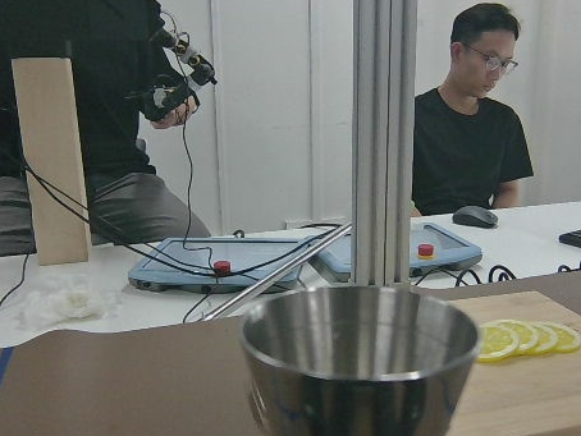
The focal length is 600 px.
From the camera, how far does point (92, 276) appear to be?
1.105 m

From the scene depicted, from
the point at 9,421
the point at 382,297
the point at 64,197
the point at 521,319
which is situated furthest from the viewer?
the point at 64,197

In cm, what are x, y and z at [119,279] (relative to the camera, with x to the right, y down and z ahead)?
(-31.1, 11.2, 109.2)

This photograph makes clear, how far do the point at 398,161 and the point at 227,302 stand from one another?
1.249 ft

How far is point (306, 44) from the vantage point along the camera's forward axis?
2.537 meters

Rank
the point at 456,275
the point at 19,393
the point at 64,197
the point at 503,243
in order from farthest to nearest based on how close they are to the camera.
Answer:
the point at 503,243 → the point at 64,197 → the point at 456,275 → the point at 19,393

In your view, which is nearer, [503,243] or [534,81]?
[503,243]

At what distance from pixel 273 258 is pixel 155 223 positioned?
18.36 inches

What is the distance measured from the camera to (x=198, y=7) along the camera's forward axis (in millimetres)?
2381

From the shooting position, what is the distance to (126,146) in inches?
62.35

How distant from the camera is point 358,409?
0.343 feet

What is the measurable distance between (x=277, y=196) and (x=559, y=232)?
1.502 meters

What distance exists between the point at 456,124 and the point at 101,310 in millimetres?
1309

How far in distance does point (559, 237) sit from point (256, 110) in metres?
1.560

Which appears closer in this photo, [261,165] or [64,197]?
[64,197]

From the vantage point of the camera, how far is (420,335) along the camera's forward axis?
0.428 ft

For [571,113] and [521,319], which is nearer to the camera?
[521,319]

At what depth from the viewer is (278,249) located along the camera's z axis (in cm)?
113.9

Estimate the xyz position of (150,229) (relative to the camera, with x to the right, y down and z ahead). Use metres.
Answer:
(-0.336, 0.028, 1.441)

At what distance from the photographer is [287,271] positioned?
989 millimetres

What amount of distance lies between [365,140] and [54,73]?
73.0 cm

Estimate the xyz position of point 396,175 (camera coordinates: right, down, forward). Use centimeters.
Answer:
(11.5, -4.6, 64.6)

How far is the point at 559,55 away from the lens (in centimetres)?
239.9
